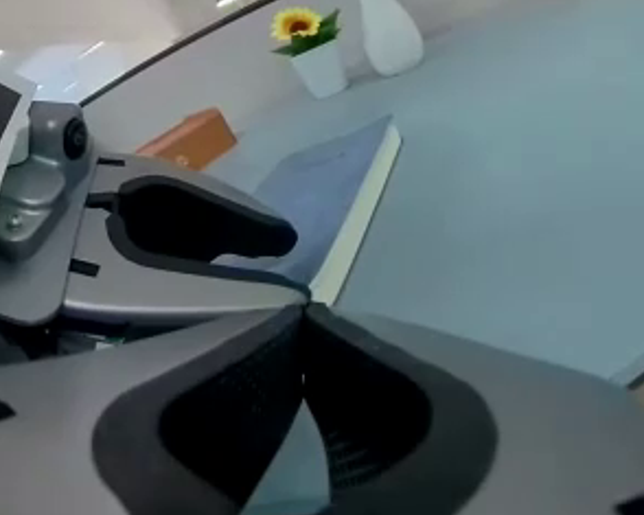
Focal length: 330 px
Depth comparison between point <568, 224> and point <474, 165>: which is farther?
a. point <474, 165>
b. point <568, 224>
a.
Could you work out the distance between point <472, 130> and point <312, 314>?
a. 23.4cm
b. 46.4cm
a.
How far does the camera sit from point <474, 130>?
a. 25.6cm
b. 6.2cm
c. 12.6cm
a.
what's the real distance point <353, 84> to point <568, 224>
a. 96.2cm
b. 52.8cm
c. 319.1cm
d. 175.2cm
b.
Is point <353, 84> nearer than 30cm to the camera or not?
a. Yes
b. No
b.
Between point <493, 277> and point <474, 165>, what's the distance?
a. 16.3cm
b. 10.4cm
b.
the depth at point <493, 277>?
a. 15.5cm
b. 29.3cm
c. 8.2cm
a.
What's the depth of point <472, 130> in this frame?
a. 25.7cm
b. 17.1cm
a.
